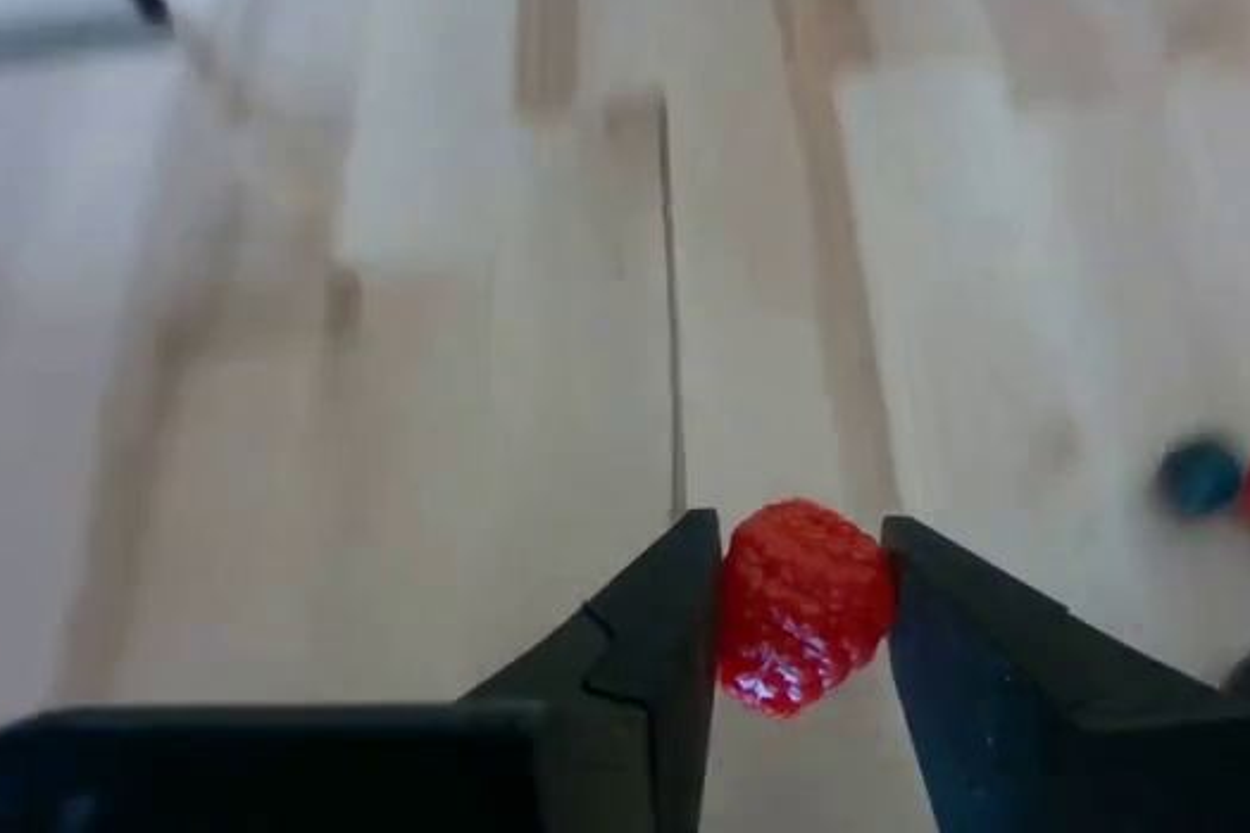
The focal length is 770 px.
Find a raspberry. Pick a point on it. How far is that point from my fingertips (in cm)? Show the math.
Where the fingertips would meet: pixel (802, 546), depth ≈ 11.0 cm
Raspberry: pixel (801, 605), depth ≈ 9.3 cm
Ahead = object depth - fingertip depth = 9.3 - 11.0 = -1.7 cm
Right of the fingertips ≈ -0.2 cm
Down from the fingertips ≈ 0.4 cm
Straight-line distance = sqrt(ahead^2 + right^2 + down^2) = sqrt((-1.7)^2 + (-0.2)^2 + 0.4^2) = 1.8 cm
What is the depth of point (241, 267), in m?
0.197
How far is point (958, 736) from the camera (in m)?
0.078
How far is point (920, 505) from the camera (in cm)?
15.6
